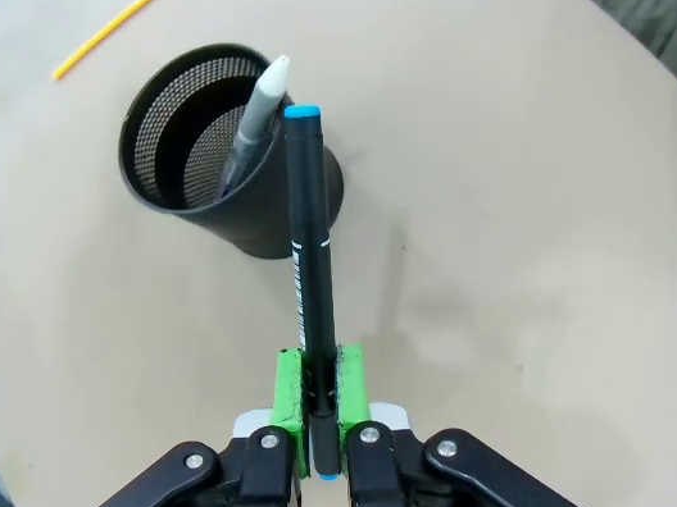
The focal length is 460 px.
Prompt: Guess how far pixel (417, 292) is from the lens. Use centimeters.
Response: 24.5 centimeters, roughly.

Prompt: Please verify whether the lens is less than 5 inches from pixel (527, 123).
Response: no

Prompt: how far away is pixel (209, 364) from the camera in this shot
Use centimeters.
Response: About 26.4 centimeters from the camera.

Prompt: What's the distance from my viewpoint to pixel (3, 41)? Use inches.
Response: I'd estimate 16.2 inches.

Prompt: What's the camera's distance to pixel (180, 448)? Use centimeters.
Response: Its depth is about 9.7 centimeters.

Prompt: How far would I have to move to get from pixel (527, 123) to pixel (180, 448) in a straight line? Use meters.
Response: Straight line: 0.243 meters.

